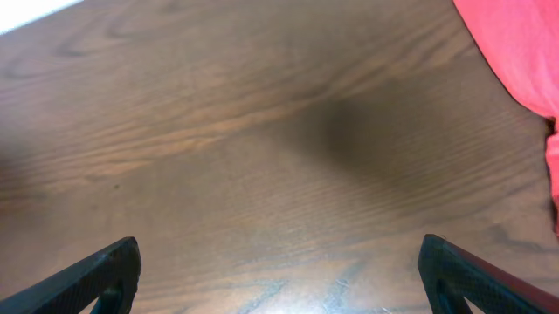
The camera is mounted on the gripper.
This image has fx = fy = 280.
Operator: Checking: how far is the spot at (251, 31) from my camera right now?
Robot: The camera is 39.8 centimeters from the spot at (251, 31).
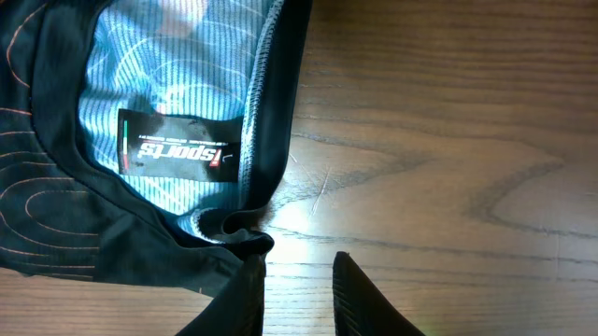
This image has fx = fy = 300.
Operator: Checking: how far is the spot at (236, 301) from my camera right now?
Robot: The camera is 6.5 centimeters from the spot at (236, 301).
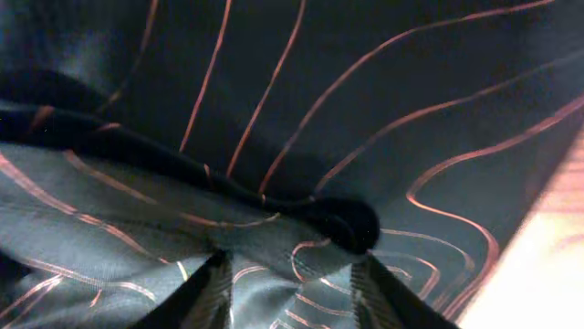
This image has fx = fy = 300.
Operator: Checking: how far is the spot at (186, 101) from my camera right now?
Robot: The camera is 8.3 centimeters from the spot at (186, 101).
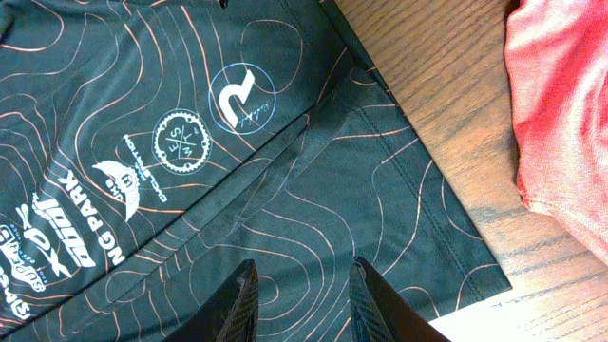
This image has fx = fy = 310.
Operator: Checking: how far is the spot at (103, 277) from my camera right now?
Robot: The camera is 23.6 centimeters from the spot at (103, 277).
